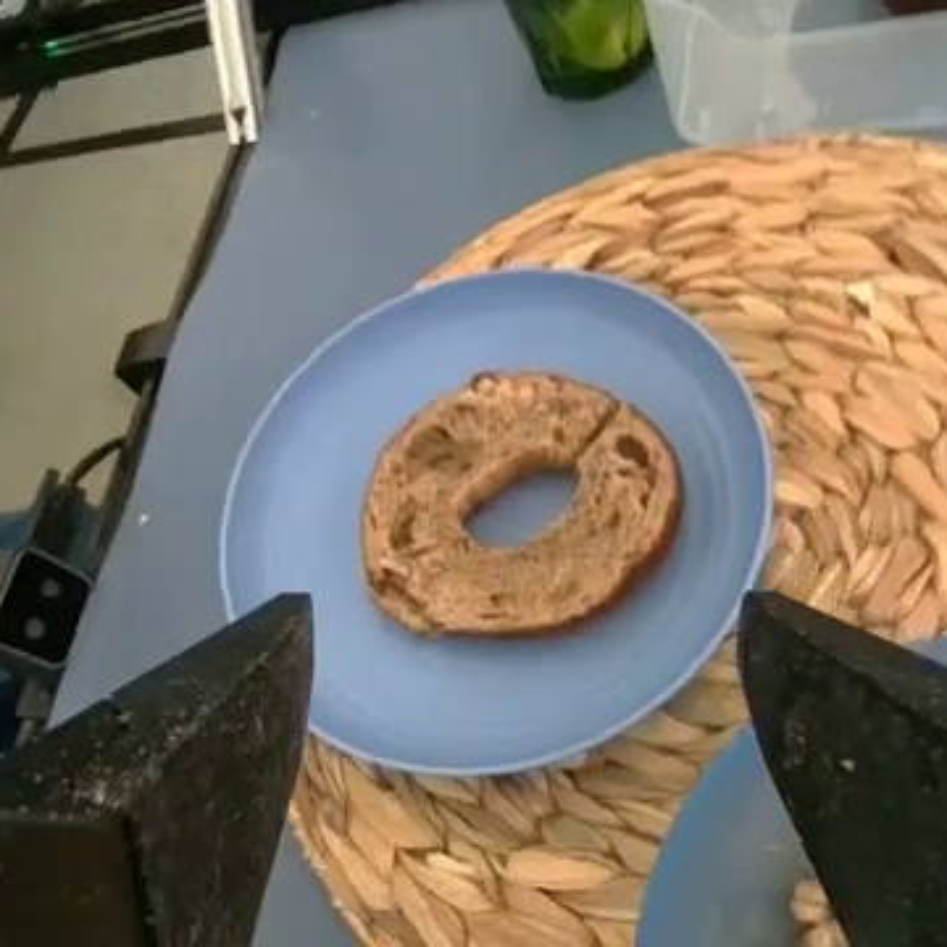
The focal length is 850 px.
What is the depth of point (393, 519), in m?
0.309
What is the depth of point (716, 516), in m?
0.279
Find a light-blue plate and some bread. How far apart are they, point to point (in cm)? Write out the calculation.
Light-blue plate: at (432, 706), depth ≈ 28.2 cm
Bread: at (522, 424), depth ≈ 30.8 cm
Gap in the image plane ≈ 10.0 cm
Depth gap = 30.8 - 28.2 = 2.6 cm
Distance = sqrt(gap in the image plane^2 + depth gap^2) = sqrt(10.0^2 + 2.6^2) = 10.3 cm
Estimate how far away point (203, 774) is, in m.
0.071
